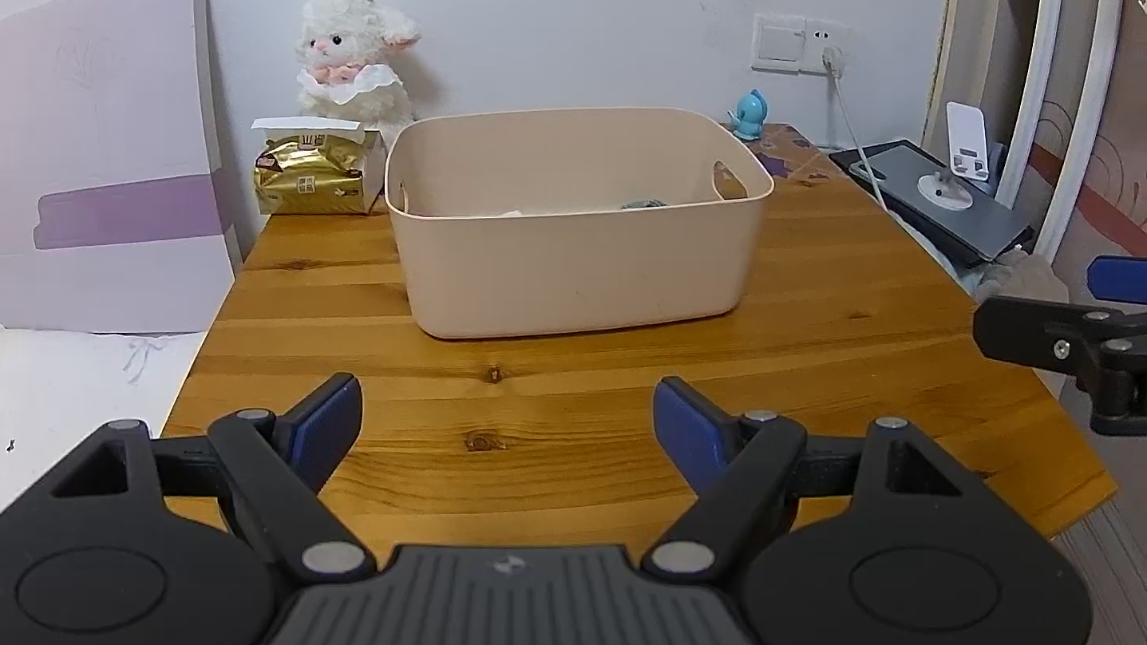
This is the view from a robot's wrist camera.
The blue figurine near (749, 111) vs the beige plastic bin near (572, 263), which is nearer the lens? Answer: The beige plastic bin.
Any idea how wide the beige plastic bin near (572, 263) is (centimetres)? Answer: 26.0 cm.
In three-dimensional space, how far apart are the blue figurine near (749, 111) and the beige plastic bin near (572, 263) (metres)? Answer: 0.509 m.
